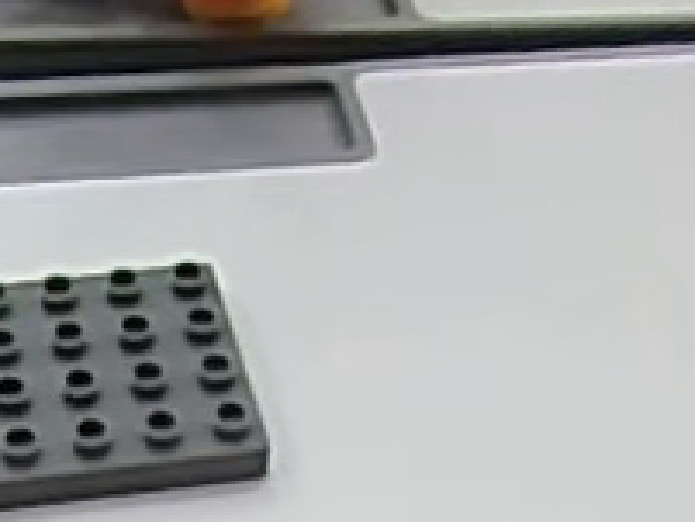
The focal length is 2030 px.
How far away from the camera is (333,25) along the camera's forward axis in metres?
0.594

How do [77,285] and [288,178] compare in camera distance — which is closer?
[77,285]

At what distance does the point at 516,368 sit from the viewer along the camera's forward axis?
50.0cm

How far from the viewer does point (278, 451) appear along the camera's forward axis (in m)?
0.468

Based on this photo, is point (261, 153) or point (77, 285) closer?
point (77, 285)

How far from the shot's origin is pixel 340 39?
0.591m

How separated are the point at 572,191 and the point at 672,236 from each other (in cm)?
3.0

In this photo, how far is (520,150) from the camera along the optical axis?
56.9cm

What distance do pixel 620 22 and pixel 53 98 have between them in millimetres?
174

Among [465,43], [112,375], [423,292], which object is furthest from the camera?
[465,43]

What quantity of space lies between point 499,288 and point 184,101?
110 mm

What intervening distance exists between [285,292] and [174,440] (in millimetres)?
61

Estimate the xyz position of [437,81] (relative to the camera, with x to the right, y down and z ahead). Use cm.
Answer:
(2.6, -5.1, 58.5)

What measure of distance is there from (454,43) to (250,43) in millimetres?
61

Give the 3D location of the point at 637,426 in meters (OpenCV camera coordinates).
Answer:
(0.068, 0.039, 0.491)

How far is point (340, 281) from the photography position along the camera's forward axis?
0.511m

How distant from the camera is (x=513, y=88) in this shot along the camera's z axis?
0.591 meters

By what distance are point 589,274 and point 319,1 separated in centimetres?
13.1

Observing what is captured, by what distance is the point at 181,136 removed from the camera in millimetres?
556

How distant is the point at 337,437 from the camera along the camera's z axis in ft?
1.560

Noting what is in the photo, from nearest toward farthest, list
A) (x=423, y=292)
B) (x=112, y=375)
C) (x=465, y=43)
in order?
(x=112, y=375), (x=423, y=292), (x=465, y=43)

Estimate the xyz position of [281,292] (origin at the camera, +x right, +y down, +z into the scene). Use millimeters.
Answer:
(-16, 8, 502)
